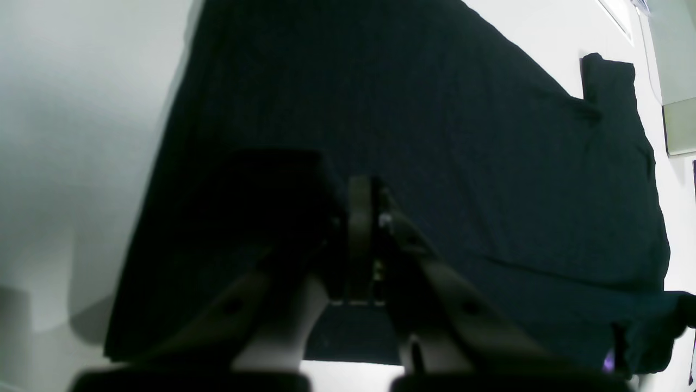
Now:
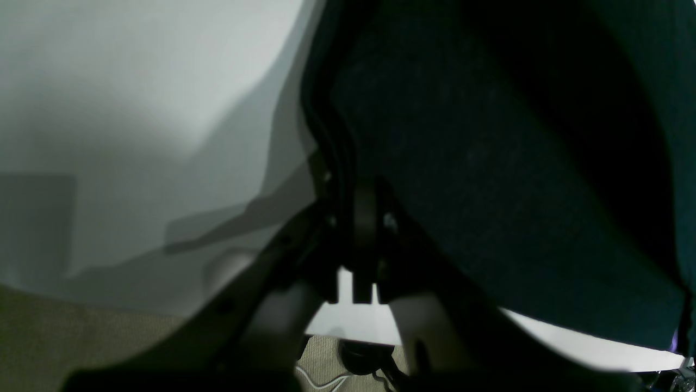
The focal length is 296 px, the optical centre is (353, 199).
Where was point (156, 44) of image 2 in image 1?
out of view
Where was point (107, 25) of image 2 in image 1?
out of view
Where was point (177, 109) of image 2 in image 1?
out of view
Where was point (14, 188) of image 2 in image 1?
out of view
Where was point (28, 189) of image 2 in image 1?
out of view
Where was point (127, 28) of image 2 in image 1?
out of view
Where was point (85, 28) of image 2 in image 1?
out of view
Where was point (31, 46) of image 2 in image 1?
out of view
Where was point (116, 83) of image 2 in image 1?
out of view
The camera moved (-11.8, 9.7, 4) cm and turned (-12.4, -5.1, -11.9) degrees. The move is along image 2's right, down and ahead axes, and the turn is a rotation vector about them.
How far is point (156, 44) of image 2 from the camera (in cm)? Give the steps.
Same point in image 1: out of view, so can't triangulate
Depth: about 8.5 cm
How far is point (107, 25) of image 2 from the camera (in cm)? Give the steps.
Same point in image 1: out of view, so can't triangulate
Depth: about 8.0 cm
